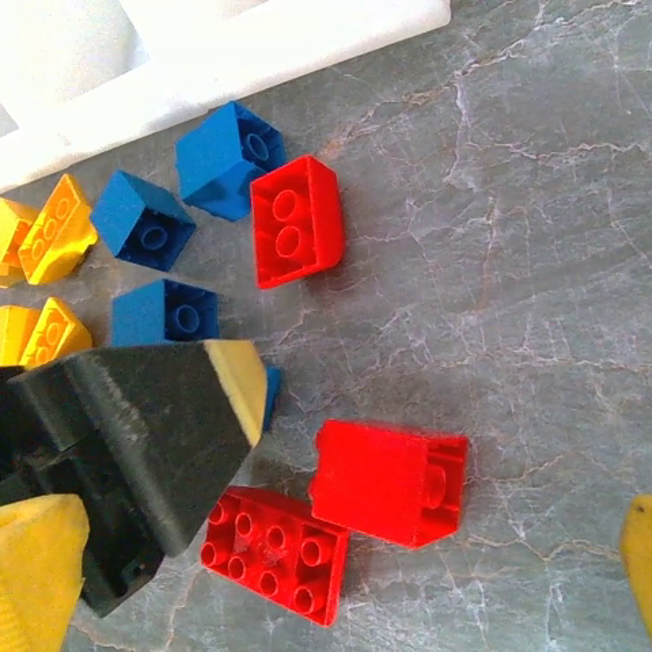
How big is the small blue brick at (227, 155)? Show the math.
Physical size ≈ 4.9 cm
Endpoints: (193, 205), (256, 116)
Apparent size = √((256 - 193)² + (205 - 116)²) = 109 px
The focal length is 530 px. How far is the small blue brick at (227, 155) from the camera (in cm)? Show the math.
Distance from the camera = focal length · physical size / apparent size = 530 · 4.9 / 109 = 23.8 cm
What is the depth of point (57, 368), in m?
0.132
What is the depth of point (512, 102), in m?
0.189
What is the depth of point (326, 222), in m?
0.206
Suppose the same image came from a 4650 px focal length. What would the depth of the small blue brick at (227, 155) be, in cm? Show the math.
Distance from the camera = focal length · physical size / apparent size = 4650 · 4.9 / 109 = 209.0 cm
